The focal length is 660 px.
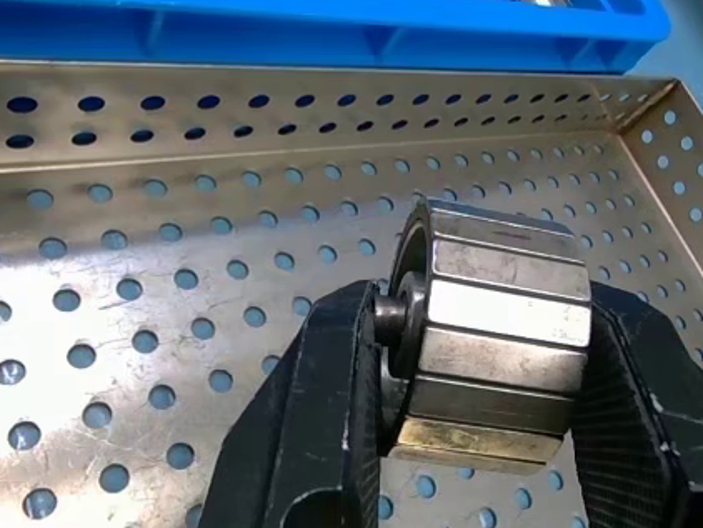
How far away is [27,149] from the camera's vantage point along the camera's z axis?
0.167 metres

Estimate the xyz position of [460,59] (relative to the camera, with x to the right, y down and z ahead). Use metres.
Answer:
(0.036, -0.067, 0.212)

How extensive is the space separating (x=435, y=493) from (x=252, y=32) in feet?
0.428

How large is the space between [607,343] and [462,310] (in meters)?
0.018

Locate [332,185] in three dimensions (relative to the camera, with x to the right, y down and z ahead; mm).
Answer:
(-6, -25, 215)

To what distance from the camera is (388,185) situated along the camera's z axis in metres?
0.225

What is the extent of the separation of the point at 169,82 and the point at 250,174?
0.153ft

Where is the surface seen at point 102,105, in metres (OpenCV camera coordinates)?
(-0.060, -0.038, 0.162)

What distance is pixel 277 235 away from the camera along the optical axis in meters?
0.197

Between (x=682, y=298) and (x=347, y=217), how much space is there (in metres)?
0.151

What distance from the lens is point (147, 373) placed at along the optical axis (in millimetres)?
163

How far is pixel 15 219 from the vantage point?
0.546 ft

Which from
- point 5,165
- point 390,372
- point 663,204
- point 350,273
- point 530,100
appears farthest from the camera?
point 663,204

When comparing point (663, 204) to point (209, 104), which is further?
point (663, 204)

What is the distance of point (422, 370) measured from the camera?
0.081 meters

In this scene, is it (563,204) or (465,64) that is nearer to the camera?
(465,64)

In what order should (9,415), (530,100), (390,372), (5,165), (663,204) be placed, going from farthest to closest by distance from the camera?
1. (663,204)
2. (530,100)
3. (5,165)
4. (9,415)
5. (390,372)

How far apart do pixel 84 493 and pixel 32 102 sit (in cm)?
8.8

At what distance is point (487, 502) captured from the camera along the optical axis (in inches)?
7.23

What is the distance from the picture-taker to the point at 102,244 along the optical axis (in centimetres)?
17.3

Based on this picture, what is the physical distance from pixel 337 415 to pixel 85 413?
0.104 metres

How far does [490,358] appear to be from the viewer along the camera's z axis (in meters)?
0.080

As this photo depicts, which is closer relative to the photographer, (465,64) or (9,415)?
(9,415)
